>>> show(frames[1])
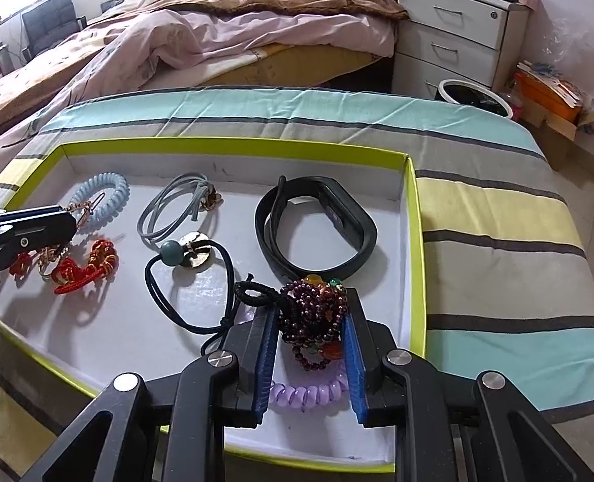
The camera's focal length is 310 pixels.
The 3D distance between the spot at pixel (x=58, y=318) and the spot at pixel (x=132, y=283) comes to 2.3 in.
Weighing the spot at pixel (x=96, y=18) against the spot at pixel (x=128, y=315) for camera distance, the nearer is the spot at pixel (x=128, y=315).
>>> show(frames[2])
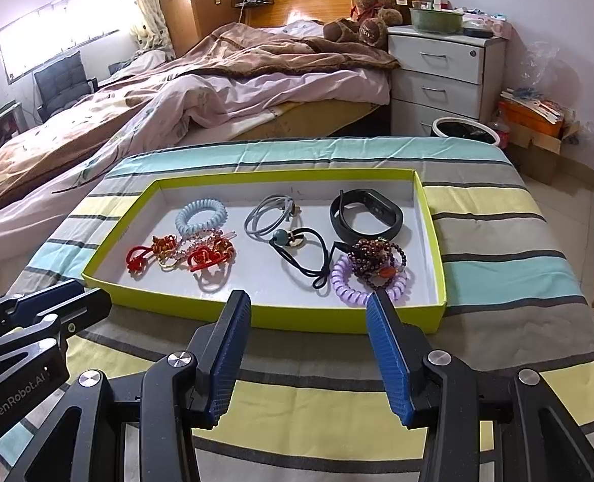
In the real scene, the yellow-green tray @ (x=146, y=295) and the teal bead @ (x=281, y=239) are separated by 4.5 in, point to point.
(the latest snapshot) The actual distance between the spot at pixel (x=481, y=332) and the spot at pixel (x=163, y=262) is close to 10.4 in.
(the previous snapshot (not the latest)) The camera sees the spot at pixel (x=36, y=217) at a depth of 5.2 in.
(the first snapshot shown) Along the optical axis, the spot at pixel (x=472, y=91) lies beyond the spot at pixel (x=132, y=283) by 25.5 in.
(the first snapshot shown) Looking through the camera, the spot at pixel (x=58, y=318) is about 5.6 in away.
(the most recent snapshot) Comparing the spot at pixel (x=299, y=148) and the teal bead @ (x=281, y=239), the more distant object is the spot at pixel (x=299, y=148).
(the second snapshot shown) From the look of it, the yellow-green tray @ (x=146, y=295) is 8.1 in from the camera.
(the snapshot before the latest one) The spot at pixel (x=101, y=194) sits 7.9 in from the camera.
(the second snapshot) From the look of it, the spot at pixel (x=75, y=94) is 72.0 in from the camera.
